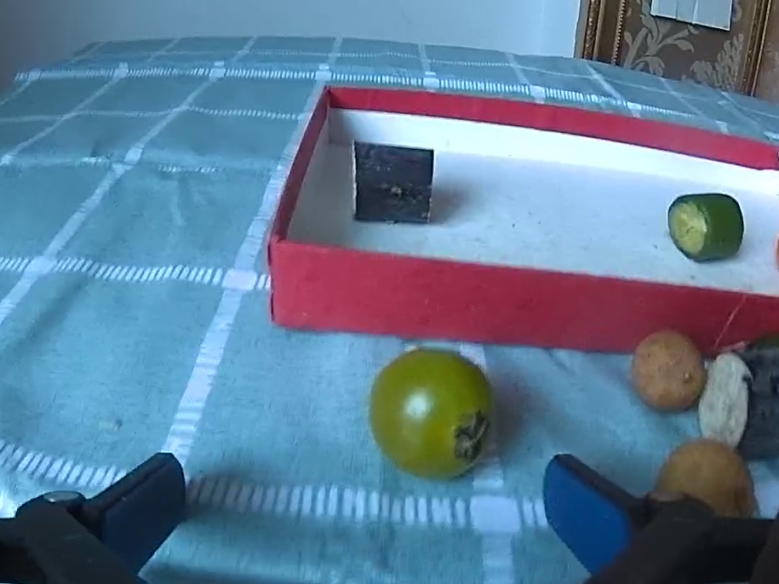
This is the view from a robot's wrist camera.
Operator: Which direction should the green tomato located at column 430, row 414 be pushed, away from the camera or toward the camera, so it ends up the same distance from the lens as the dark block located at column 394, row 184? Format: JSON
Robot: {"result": "away from the camera"}
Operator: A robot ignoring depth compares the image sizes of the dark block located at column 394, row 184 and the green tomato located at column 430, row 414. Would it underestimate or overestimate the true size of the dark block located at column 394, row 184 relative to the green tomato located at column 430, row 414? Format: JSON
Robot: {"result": "underestimate"}
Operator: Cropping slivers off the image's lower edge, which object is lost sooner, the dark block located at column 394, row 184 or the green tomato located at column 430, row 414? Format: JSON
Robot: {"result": "the green tomato"}
